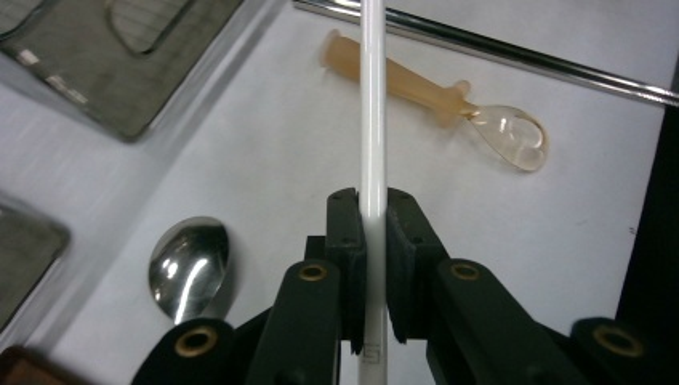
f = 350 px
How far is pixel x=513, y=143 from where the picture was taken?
17.0 cm

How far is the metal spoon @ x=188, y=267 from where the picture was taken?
15.7 cm

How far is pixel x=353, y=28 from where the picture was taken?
20.8 cm

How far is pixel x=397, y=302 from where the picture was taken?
7.8 cm

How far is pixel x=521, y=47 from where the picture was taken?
19.5 cm

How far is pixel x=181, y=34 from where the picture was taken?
18.2 cm

